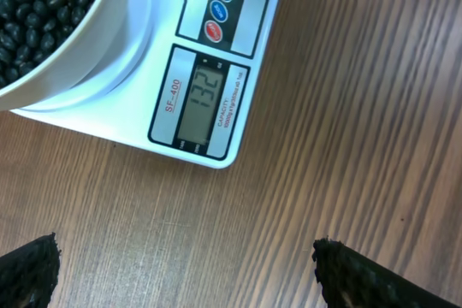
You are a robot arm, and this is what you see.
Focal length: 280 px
From this photo, how wide is the display?
2.0 cm
I need the length of the display.
5.1 cm
